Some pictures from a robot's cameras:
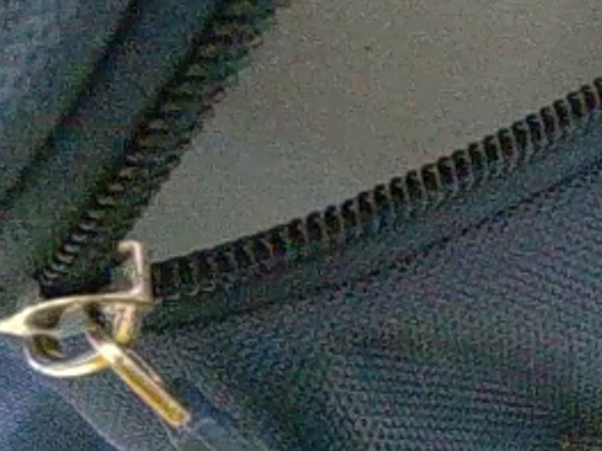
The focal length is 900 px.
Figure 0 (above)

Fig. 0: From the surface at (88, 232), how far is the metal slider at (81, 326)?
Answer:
~9 mm
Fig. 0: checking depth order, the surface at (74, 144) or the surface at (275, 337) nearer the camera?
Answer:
the surface at (74, 144)
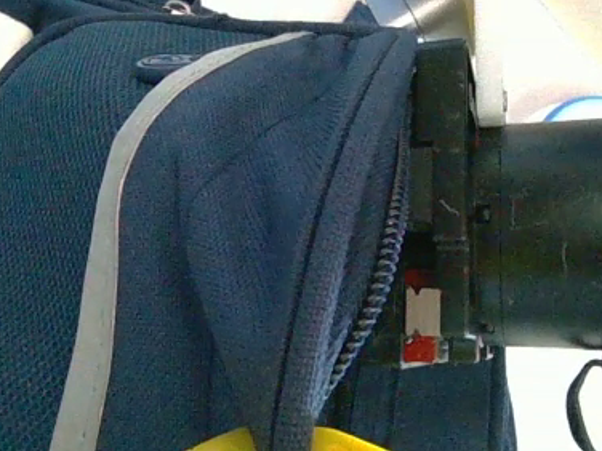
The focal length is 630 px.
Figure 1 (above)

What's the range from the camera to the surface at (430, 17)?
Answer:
~172 mm
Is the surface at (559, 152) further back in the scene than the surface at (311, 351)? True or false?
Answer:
true
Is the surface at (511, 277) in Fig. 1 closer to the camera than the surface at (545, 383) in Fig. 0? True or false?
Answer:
false
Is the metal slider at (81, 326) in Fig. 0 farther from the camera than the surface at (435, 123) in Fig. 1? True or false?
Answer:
false
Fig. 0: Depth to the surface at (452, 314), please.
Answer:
~98 mm
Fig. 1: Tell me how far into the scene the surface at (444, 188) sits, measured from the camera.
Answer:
~128 mm
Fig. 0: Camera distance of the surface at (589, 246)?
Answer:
~104 mm
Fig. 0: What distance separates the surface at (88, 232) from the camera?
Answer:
~75 mm
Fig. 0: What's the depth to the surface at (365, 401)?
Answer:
~92 mm
